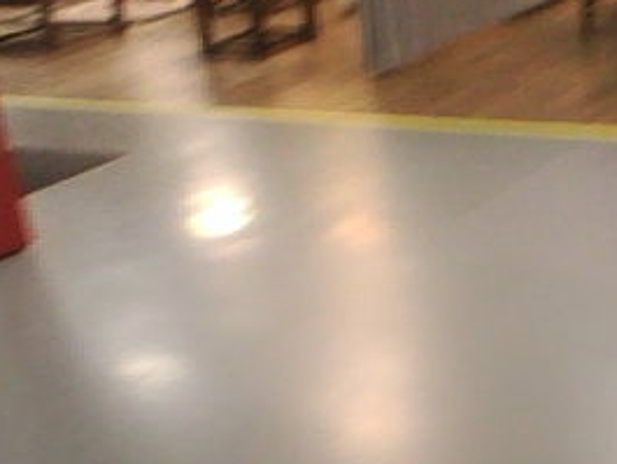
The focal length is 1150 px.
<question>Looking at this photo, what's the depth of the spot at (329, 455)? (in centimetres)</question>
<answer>216.3cm</answer>
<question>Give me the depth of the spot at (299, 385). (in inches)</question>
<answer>97.2in</answer>
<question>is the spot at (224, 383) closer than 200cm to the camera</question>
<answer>no</answer>
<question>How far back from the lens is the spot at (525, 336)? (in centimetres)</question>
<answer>251.1cm</answer>
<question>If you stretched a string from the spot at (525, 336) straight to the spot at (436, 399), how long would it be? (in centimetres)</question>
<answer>32.7cm</answer>
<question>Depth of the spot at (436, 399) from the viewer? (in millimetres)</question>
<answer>2296mm</answer>
